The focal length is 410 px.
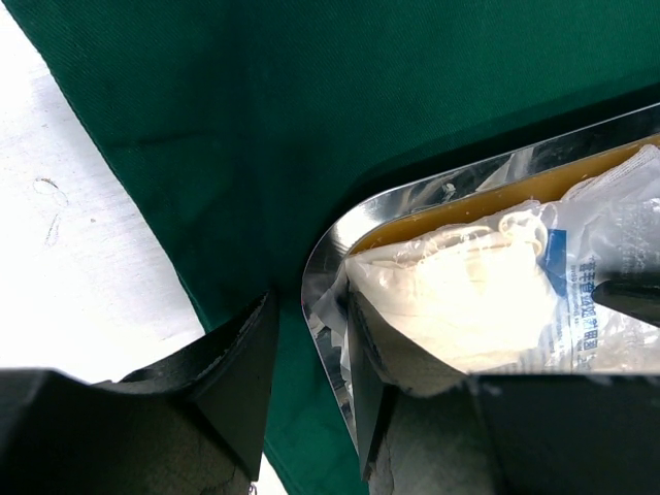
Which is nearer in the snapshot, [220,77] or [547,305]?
[220,77]

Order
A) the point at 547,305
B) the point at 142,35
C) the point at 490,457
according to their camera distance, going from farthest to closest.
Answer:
1. the point at 547,305
2. the point at 142,35
3. the point at 490,457

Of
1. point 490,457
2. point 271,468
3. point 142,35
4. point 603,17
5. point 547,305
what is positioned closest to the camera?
point 490,457

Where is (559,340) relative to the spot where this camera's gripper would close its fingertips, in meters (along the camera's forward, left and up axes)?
(0.007, -0.095, -0.017)

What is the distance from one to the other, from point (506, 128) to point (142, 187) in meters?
0.12

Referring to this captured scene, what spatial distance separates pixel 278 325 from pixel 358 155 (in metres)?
0.07

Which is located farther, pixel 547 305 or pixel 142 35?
pixel 547 305

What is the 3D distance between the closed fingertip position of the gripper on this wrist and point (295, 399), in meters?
0.06

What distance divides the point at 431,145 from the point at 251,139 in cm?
5.8

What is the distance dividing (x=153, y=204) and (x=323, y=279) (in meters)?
0.06

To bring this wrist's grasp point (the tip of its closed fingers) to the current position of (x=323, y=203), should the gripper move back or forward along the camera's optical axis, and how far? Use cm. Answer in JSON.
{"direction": "back", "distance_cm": 2.1}

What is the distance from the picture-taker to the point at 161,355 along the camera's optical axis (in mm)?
158

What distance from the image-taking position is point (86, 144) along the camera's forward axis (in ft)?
0.36

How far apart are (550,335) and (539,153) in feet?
0.23

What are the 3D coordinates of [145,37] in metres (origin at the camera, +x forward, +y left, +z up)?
(0.096, 0.044, 0.051)

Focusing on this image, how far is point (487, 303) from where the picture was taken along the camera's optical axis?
0.466 ft

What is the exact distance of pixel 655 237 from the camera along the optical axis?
0.459 feet

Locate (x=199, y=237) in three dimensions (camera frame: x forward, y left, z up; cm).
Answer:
(12.6, 4.0, 0.4)

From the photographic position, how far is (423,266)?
0.446 feet

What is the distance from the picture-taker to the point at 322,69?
10.9 centimetres

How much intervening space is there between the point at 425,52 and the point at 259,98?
0.05 metres

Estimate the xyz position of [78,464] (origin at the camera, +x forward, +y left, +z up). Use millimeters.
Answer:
(36, 23, -19)

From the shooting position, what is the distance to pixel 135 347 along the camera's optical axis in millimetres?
153

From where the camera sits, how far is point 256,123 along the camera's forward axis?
0.11 meters

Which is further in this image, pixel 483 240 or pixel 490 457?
pixel 483 240

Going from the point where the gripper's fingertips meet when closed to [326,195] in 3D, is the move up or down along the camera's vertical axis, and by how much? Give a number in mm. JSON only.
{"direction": "up", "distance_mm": 35}

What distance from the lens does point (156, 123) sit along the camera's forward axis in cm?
10.6
